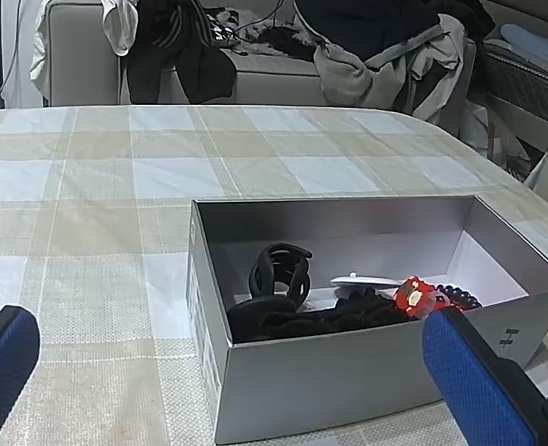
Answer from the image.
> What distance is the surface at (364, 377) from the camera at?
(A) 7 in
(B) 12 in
(A)
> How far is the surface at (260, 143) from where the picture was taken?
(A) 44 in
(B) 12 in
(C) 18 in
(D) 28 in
(C)
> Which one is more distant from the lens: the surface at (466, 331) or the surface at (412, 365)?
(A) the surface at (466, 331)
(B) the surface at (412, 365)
(B)
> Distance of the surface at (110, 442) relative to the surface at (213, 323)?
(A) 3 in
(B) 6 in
(A)
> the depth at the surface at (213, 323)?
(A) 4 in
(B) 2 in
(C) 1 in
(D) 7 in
(D)
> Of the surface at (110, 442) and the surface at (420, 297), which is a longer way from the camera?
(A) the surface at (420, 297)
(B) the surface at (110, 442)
(A)
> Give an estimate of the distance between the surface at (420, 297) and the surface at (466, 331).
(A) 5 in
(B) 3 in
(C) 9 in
(A)
